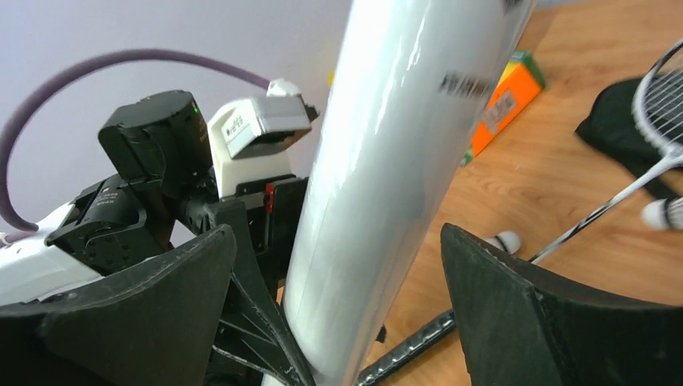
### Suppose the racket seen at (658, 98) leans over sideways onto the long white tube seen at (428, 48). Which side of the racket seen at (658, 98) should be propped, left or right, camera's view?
left

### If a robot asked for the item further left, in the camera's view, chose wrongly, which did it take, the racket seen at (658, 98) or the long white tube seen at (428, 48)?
the racket

